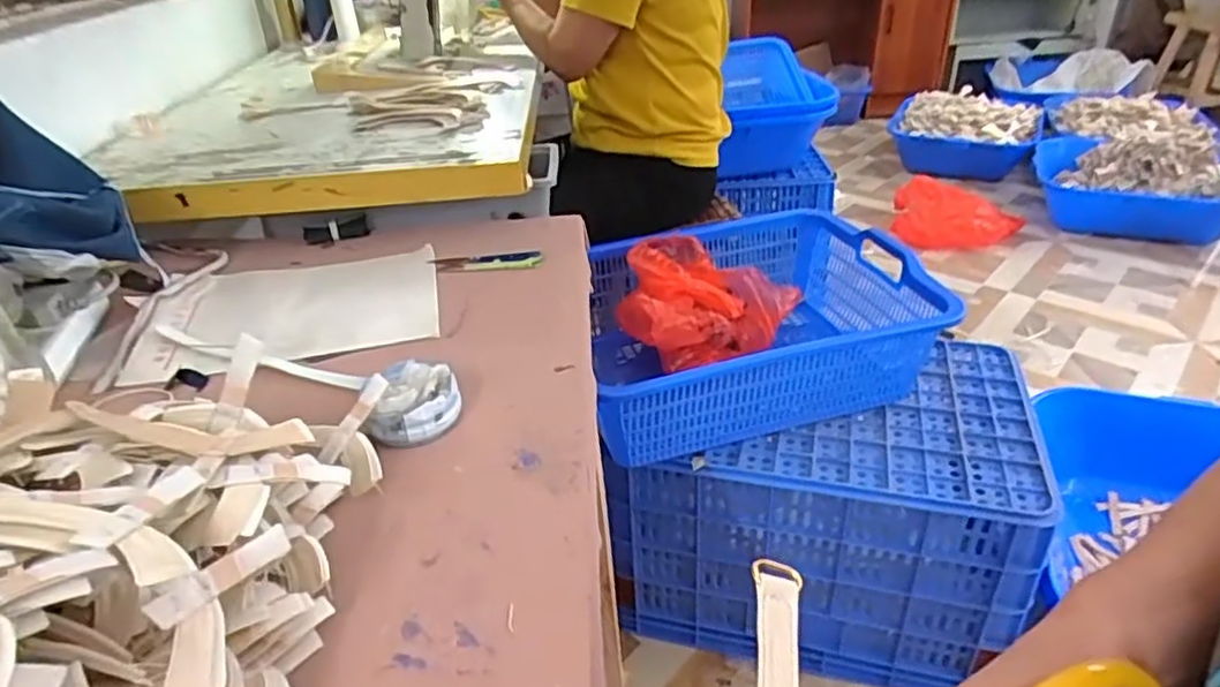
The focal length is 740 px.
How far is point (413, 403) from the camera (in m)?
0.525
